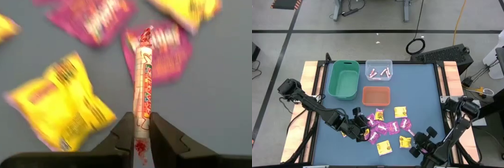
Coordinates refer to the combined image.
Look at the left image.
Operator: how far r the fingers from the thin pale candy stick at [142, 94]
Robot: about 0.6in
